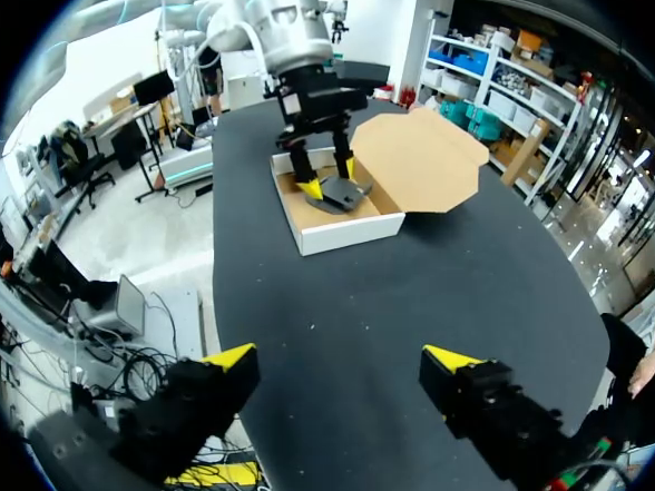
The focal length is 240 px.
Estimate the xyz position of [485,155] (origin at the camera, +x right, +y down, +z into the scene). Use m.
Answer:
(0.236, -0.142, 0.277)

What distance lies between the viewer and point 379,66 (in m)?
1.194

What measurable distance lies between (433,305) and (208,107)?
2143 mm

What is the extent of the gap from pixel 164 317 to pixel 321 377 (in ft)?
3.331

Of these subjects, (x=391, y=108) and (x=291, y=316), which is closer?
(x=291, y=316)

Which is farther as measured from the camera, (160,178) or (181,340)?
(160,178)

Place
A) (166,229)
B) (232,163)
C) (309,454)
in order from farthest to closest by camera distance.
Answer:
(166,229)
(232,163)
(309,454)

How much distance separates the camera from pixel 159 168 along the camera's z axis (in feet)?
4.525

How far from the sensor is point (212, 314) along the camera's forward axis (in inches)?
38.23

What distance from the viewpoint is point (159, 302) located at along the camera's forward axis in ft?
2.943

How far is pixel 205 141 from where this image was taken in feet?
4.879

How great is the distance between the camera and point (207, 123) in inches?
62.82

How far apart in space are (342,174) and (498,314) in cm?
32.2

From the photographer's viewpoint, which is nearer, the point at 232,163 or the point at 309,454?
the point at 309,454

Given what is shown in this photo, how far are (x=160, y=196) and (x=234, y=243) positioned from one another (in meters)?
1.843

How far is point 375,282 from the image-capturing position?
0.897ft

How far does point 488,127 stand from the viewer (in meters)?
1.896

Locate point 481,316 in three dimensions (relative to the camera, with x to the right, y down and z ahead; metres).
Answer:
(0.200, 0.090, 0.245)

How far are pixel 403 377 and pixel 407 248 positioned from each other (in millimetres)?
174

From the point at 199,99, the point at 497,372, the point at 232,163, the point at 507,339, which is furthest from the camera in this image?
the point at 199,99

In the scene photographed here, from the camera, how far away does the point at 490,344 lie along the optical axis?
22.0 centimetres

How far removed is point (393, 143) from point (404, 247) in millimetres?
187

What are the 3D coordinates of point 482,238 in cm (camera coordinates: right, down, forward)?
(26.7, -1.5, 33.9)
